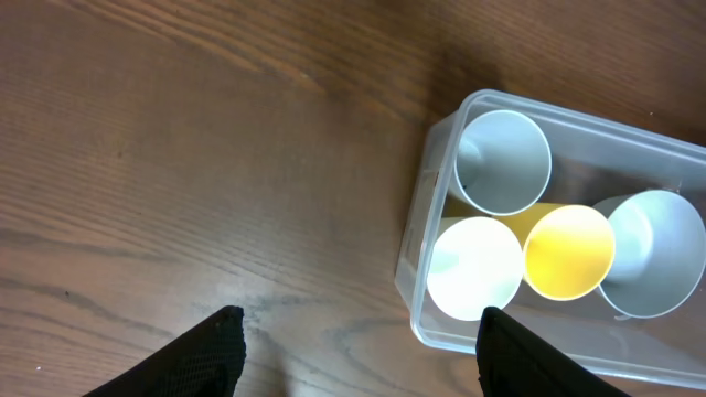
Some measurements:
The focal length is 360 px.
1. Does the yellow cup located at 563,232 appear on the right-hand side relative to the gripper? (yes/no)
Yes
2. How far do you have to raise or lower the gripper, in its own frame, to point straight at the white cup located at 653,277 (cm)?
For the arm to point straight at the white cup located at 653,277, its up/down shift in the gripper's frame is 15.5 centimeters down.
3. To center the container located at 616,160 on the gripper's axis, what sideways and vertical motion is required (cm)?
Move the gripper 24.4 centimeters right and 4.3 centimeters down.
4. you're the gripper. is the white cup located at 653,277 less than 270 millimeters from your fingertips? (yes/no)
No
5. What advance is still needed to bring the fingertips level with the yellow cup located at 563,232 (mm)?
Looks like 174 millimeters.
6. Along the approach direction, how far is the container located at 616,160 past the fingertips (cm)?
Looks like 24.7 centimeters.
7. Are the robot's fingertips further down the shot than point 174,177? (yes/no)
Yes.
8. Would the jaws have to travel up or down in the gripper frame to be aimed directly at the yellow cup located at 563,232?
The gripper should go down.
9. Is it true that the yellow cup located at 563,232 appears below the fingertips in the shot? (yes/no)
No.
